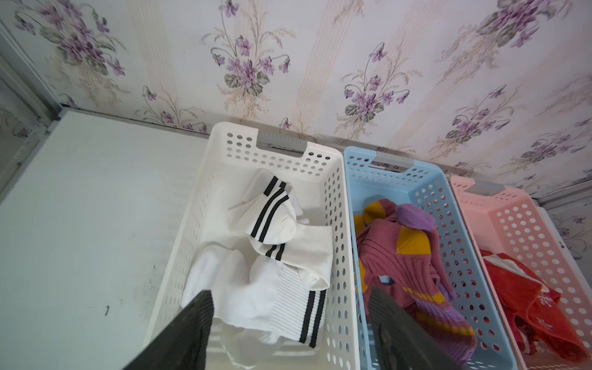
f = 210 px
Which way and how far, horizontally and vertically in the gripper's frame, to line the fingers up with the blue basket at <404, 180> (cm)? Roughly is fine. To line the gripper up with the blue basket at <404, 180> in its own frame, it should move 23 cm to the right and 10 cm down.
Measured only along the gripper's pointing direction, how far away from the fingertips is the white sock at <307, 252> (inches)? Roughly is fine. About 6 in, forward only.
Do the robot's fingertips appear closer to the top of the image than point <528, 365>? Yes.
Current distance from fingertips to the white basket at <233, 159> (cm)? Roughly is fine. About 30 cm from the white basket at <233, 159>.
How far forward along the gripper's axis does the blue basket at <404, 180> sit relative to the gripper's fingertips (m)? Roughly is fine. 0.32 m in the pointing direction.
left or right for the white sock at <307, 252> Going by the photo, right.
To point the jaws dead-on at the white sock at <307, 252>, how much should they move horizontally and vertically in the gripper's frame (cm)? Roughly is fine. Aligning the claw with the white sock at <307, 252> in gripper coordinates takes 2 cm to the right and 12 cm down.
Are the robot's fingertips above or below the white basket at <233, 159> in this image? The robot's fingertips appear below the white basket at <233, 159> in the image.
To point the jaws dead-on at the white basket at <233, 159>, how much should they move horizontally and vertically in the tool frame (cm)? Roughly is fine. Move the gripper 10 cm to the left and 4 cm down.
